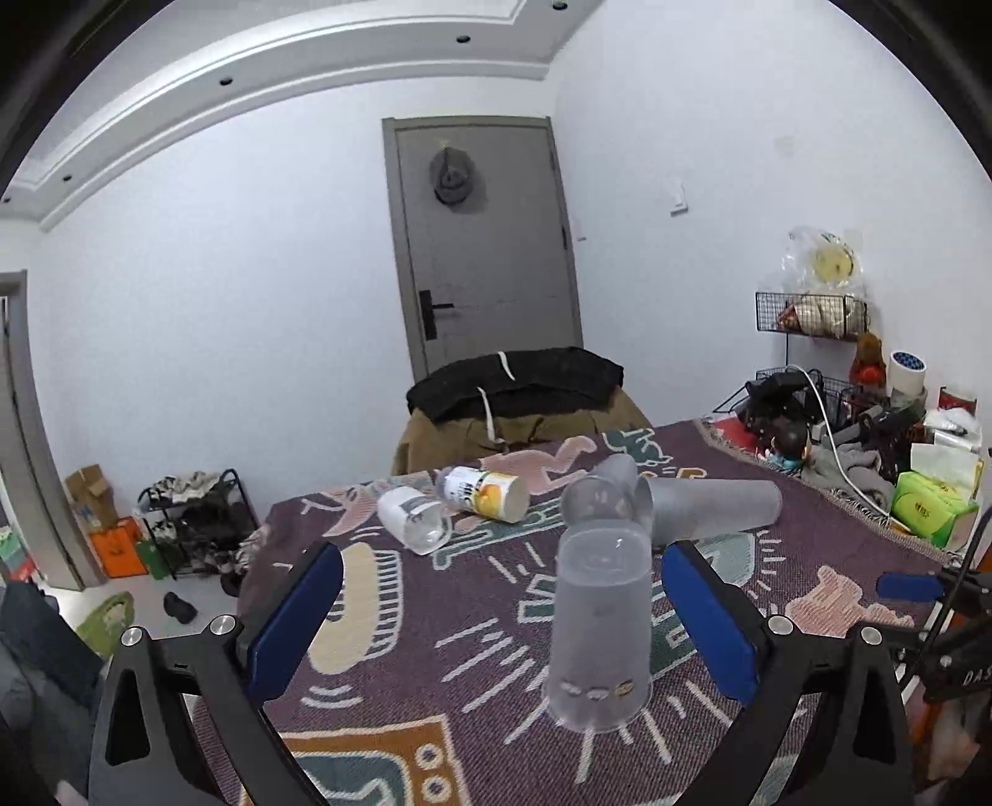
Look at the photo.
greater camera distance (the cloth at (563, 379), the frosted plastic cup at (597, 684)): the cloth
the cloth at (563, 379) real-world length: 485 mm
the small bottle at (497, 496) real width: 59 mm
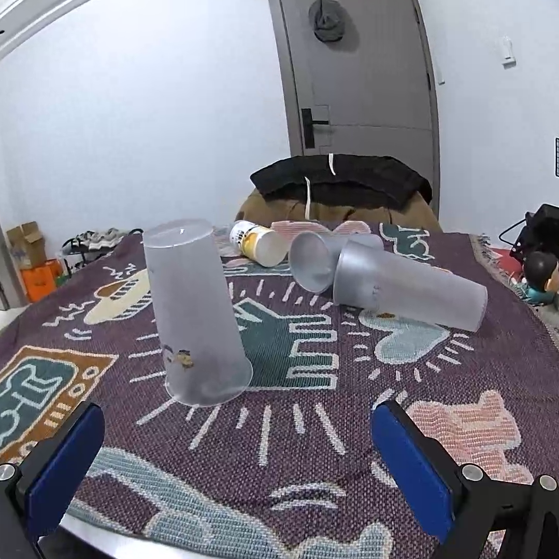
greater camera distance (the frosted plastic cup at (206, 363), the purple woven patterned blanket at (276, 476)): the frosted plastic cup
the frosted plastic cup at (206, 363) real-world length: 167 mm
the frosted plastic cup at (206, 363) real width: 66 mm
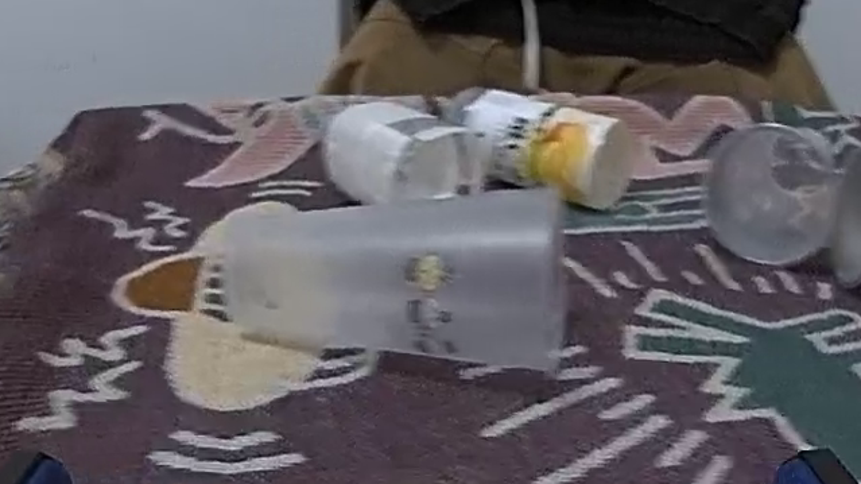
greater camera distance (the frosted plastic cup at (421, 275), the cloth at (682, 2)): the cloth
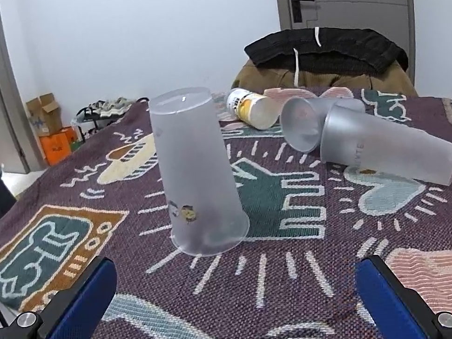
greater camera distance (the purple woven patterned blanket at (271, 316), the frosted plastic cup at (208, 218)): the frosted plastic cup
